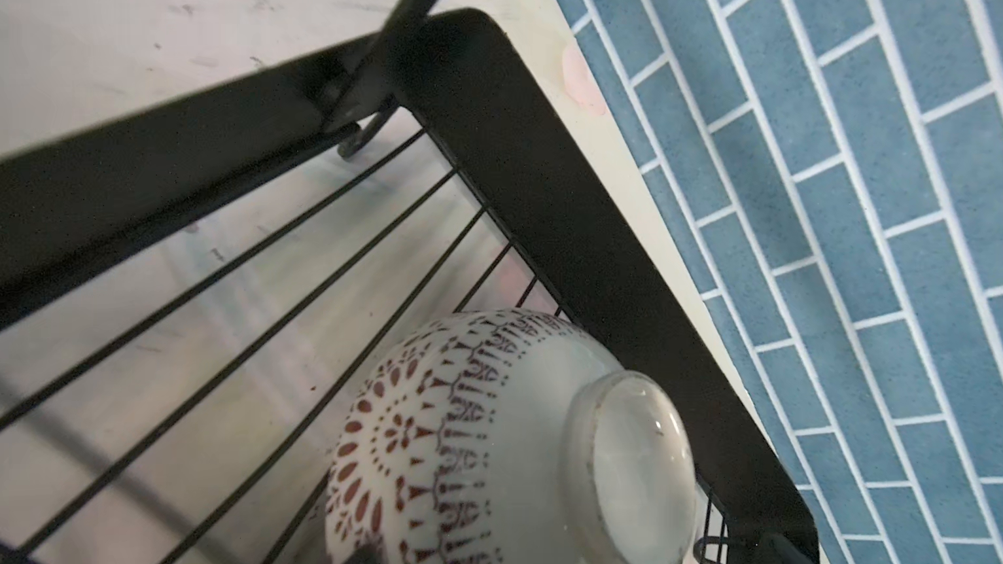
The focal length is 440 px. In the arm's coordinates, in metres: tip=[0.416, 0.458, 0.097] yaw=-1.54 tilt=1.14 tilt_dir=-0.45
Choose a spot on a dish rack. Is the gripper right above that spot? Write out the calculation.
Dish rack: pixel (572, 205)
Going straight down, the gripper lands at: (541, 562)
Error right in the picture: about 0.041 m
Error up in the picture: about 0.132 m
Picture right, in the arm's axes = (cos(yaw), sin(yaw)) = (cos(-1.54), sin(-1.54)) = (0.031, -1.000)
Picture up, in the arm's axes = (-sin(yaw), cos(yaw)) = (1.000, 0.031)
Move = error right * picture right + error up * picture up = 0.041 * (0.031, -1.000) + 0.132 * (1.000, 0.031) = (0.133, -0.037) m
New position = tip + move = (0.416, 0.458) + (0.133, -0.037) = (0.549, 0.421) m
Length of the move = sqrt(0.133^2 + (-0.037)^2) = 0.138 m
Lined up (within 0.02 m)? 0.138 >= 0.02, so no
